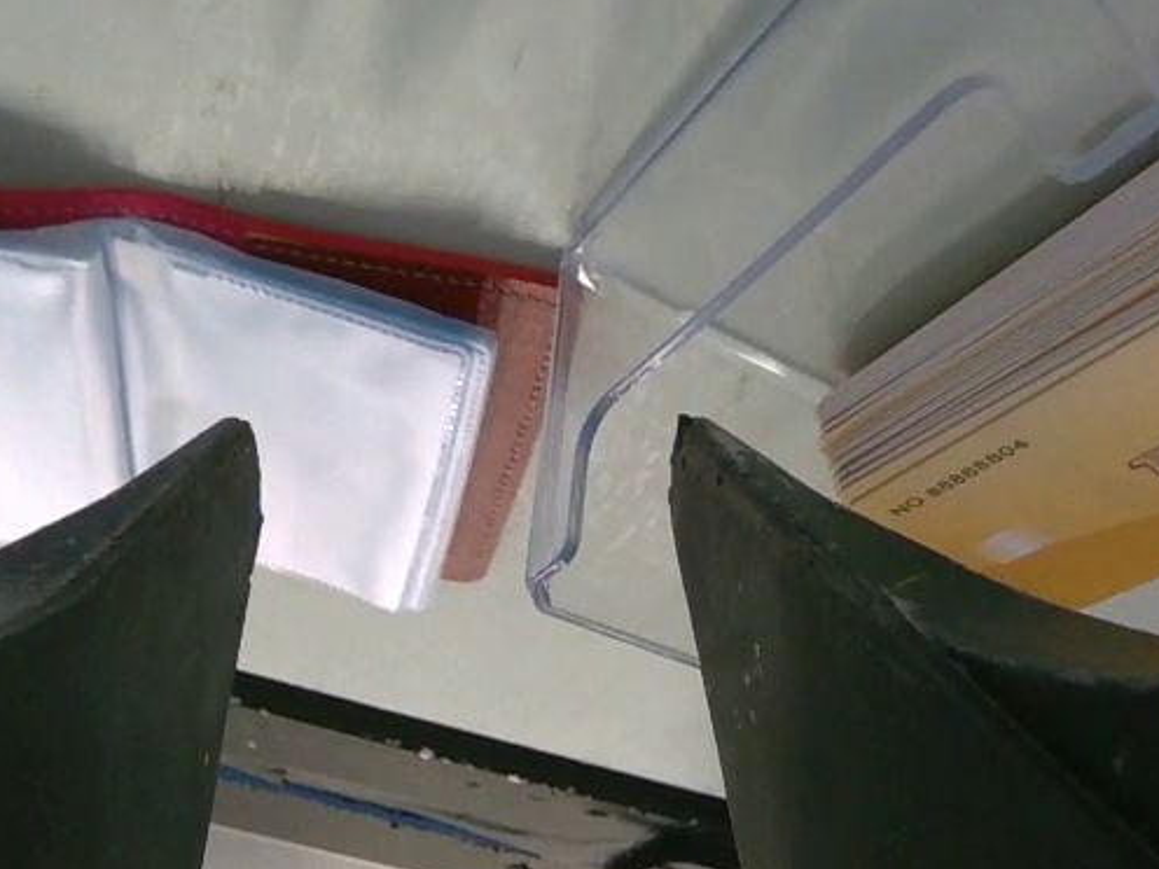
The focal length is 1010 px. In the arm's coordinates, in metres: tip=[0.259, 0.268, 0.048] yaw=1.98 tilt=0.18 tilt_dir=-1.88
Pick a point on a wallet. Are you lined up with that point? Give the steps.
Wallet: at (496, 295)
Spot straight below the gripper: (490, 288)
Gap right in the image ≈ 0.001 m
Gap up in the image ≈ -0.003 m
Image right, in the arm's axes = (cos(yaw), sin(yaw)) = (cos(1.98), sin(1.98)) = (-0.398, 0.917)
Image up, in the arm's axes = (-sin(yaw), cos(yaw)) = (-0.917, -0.398)
Move = gap right × image right + gap up × image up = 0.001 × (-0.398, 0.917) + (-0.003) × (-0.917, -0.398) = (0.002, 0.002) m
New position = tip + move = (0.259, 0.268) + (0.002, 0.002) = (0.261, 0.270) m
Length of the move = √(0.002² + 0.002²) = 0.003 m
Lined up (within 0.02 m)? 0.003 < 0.02, so yes
